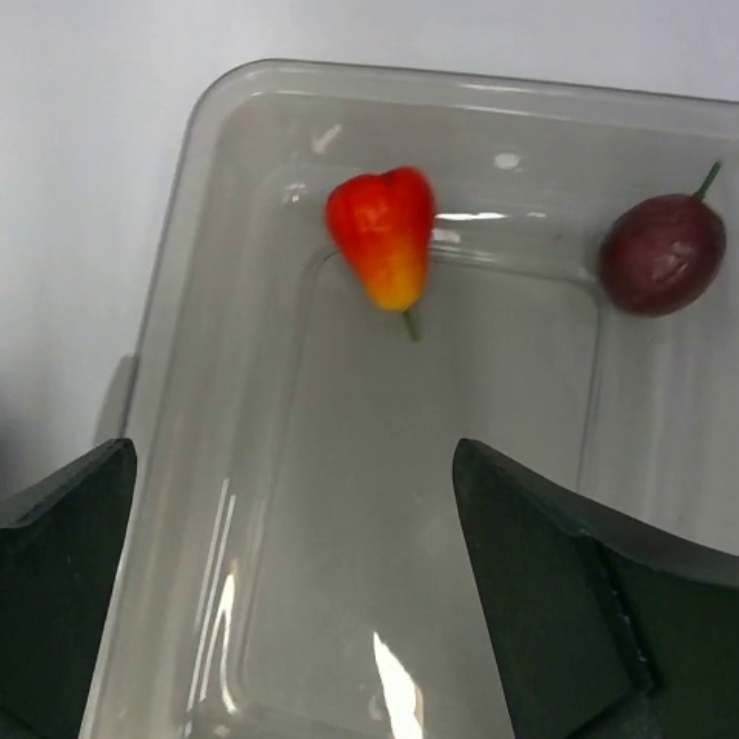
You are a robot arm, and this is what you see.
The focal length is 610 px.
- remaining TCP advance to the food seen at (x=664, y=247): 6.4 inches
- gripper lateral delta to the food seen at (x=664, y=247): right 7.4 inches
